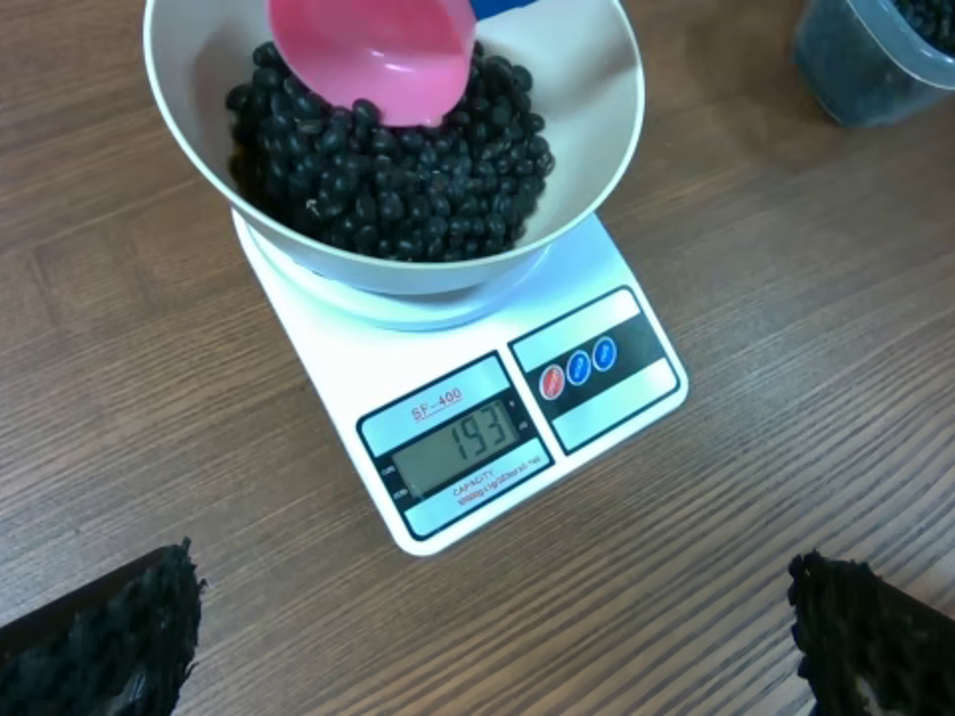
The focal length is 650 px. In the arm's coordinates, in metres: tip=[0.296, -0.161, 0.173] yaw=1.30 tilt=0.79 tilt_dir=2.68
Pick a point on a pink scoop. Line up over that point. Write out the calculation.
Pink scoop: at (381, 50)
Spot straight below the gripper: (425, 573)
Error right in the image ~ -0.032 m
Error up in the image ~ 0.186 m
Image right, in the arm's axes = (cos(yaw), sin(yaw)) = (cos(1.30), sin(1.30)) = (0.267, 0.964)
Image up, in the arm's axes = (-sin(yaw), cos(yaw)) = (-0.964, 0.267)
Move = error right * image right + error up * image up = -0.032 * (0.267, 0.964) + 0.186 * (-0.964, 0.267) = (-0.188, 0.019) m
Target = tip + move = (0.296, -0.161) + (-0.188, 0.019) = (0.108, -0.142) m
Length of the move = sqrt((-0.188)**2 + 0.019**2) = 0.189 m
Lined up before moving (within 0.02 m)? 0.189 >= 0.02, so no
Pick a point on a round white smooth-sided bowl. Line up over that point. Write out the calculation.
Round white smooth-sided bowl: at (566, 38)
Spot straight below the gripper: (425, 573)
Error right in the image ~ 0.043 m
Error up in the image ~ 0.213 m
Image right, in the arm's axes = (cos(yaw), sin(yaw)) = (cos(1.30), sin(1.30)) = (0.267, 0.964)
Image up, in the arm's axes = (-sin(yaw), cos(yaw)) = (-0.964, 0.267)
Move = error right * image right + error up * image up = 0.043 * (0.267, 0.964) + 0.213 * (-0.964, 0.267) = (-0.194, 0.098) m
Target = tip + move = (0.296, -0.161) + (-0.194, 0.098) = (0.102, -0.063) m
Length of the move = sqrt((-0.194)**2 + 0.098**2) = 0.217 m
Lined up before moving (within 0.02 m)? 0.217 >= 0.02, so no
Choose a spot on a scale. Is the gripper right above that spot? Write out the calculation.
Scale: at (492, 380)
Spot straight below the gripper: (425, 573)
Error right in the image ~ 0.023 m
Error up in the image ~ 0.079 m
Image right, in the arm's axes = (cos(yaw), sin(yaw)) = (cos(1.30), sin(1.30)) = (0.267, 0.964)
Image up, in the arm's axes = (-sin(yaw), cos(yaw)) = (-0.964, 0.267)
Move = error right * image right + error up * image up = 0.023 * (0.267, 0.964) + 0.079 * (-0.964, 0.267) = (-0.070, 0.043) m
Target = tip + move = (0.296, -0.161) + (-0.070, 0.043) = (0.226, -0.118) m
Length of the move = sqrt((-0.070)**2 + 0.043**2) = 0.082 m
Lined up (within 0.02 m)? 0.082 >= 0.02, so no
